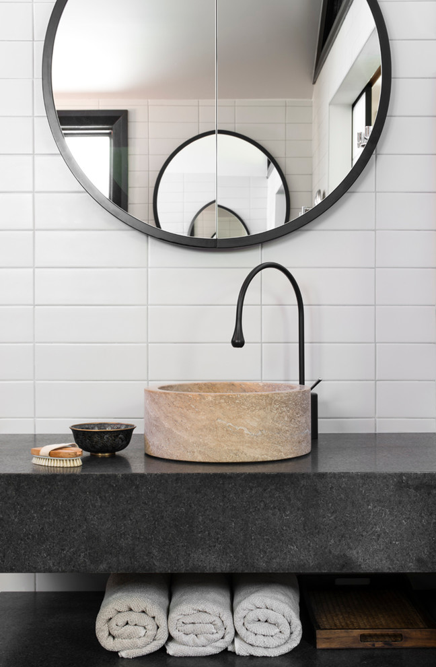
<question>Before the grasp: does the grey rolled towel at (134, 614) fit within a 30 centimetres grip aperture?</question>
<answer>yes</answer>
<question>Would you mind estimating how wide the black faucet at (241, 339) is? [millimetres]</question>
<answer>187 millimetres</answer>
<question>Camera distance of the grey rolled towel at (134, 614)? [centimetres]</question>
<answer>212.6 centimetres</answer>
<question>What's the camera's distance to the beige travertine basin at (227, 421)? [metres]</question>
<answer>2.066 metres</answer>
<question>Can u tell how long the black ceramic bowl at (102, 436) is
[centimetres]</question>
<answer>13.8 centimetres</answer>
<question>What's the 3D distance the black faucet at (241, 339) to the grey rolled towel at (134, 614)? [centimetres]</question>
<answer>69.6 centimetres</answer>
